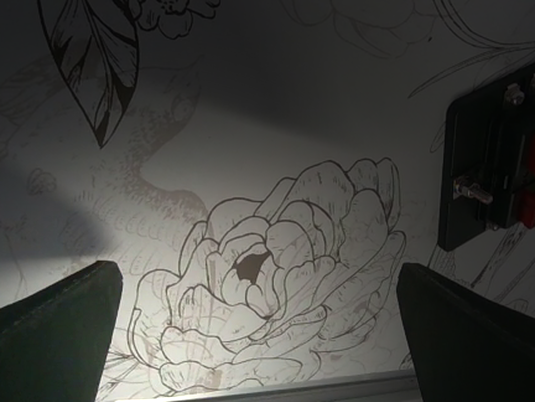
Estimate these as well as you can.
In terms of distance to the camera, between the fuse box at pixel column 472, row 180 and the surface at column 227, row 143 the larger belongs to the fuse box at pixel column 472, row 180.
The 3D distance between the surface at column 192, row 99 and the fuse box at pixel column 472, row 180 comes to 14.1 cm.
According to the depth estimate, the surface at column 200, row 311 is 19.4 cm from the camera.
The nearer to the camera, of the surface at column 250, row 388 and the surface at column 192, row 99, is the surface at column 192, row 99.
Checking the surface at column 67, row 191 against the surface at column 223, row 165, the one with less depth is the surface at column 67, row 191.
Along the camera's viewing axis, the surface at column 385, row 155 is 19.9 cm out.
